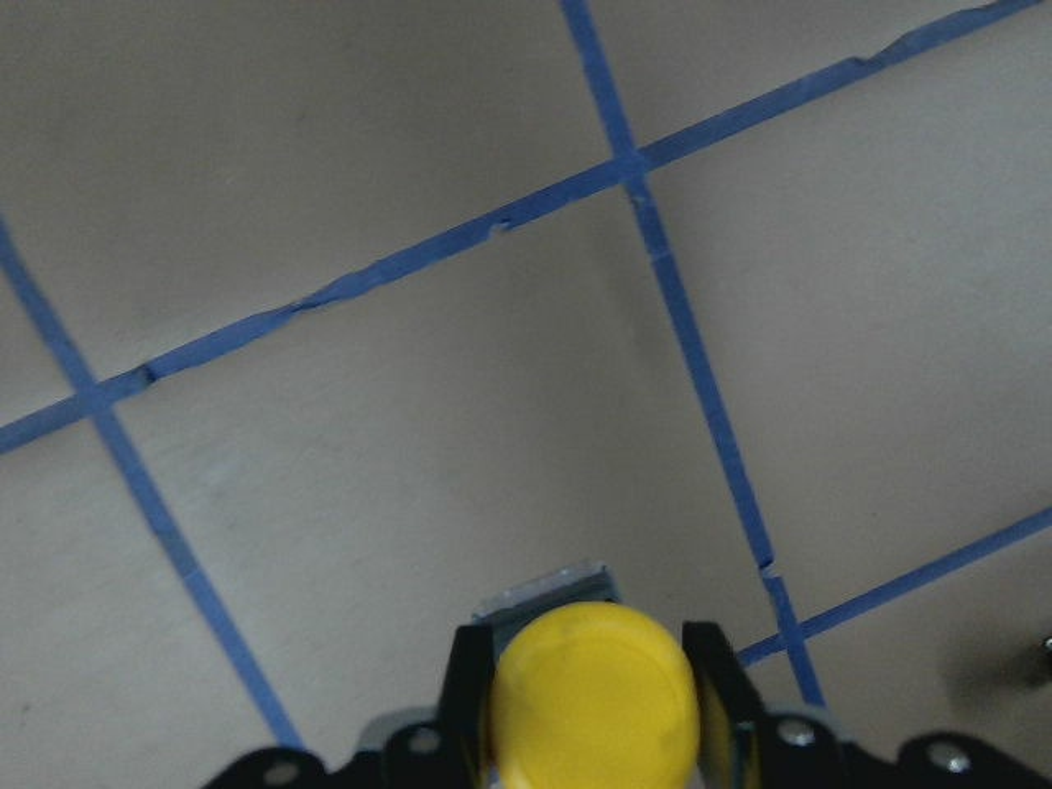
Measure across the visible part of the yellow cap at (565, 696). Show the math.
Physical span ~ 3.7 cm
Edges: (492, 696), (694, 696)
Span in the image = 694 - 492 = 202 px
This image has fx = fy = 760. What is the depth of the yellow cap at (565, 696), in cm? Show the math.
Distance from the camera = focal length * physical span / span in the image = 760 * 3.7 / 202 = 13.9 cm
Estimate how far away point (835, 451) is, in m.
0.36
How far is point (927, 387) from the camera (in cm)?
35.8
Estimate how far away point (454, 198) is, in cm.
31.2
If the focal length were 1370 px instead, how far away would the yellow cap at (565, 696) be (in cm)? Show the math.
Distance from the camera = focal length * physical span / span in the image = 1370 * 3.7 / 202 = 25.1 cm
